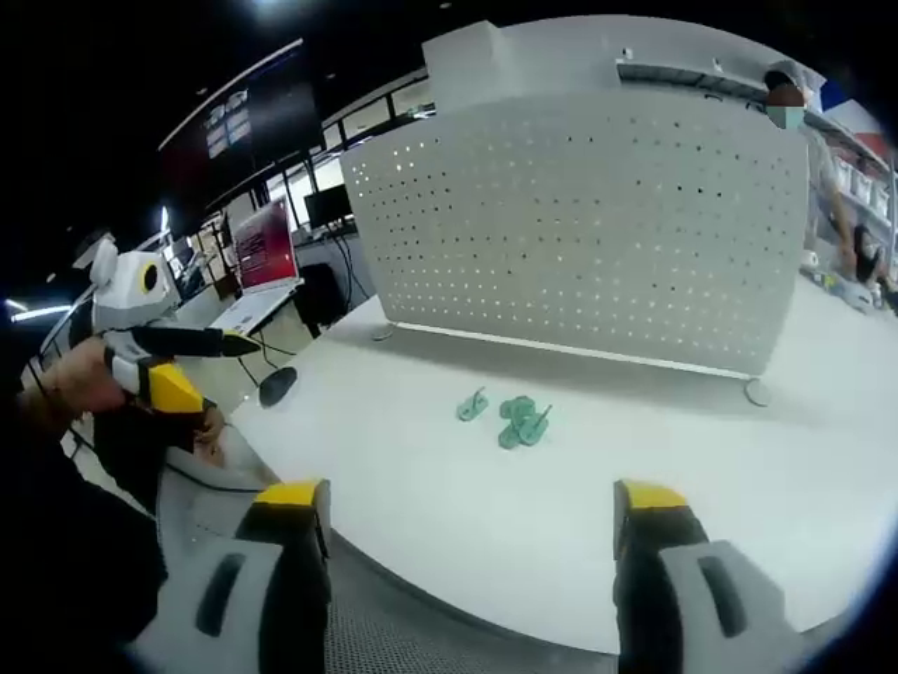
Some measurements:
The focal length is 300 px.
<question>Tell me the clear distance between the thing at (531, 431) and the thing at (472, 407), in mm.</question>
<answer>Around 62 mm.</answer>
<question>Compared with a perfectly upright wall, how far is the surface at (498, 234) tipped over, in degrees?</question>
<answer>Around 1°.</answer>
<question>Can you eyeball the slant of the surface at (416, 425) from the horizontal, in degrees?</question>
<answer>Around 0°.</answer>
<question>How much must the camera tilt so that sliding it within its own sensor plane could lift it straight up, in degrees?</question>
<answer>Around 31°.</answer>
